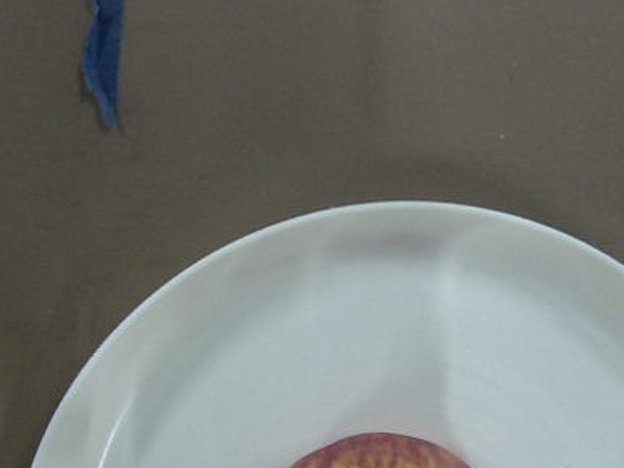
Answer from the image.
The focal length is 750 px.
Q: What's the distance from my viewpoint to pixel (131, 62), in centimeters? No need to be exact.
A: Close to 19 cm.
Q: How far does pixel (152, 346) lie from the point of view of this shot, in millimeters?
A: About 176 mm.
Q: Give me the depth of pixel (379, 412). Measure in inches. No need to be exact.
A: The depth is 7 in.
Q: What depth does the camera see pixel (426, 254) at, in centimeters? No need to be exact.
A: Somewhere near 18 cm.
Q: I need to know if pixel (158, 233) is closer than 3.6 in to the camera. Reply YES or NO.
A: NO
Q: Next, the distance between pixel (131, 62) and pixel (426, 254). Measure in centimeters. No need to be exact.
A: Best guess: 9 cm.
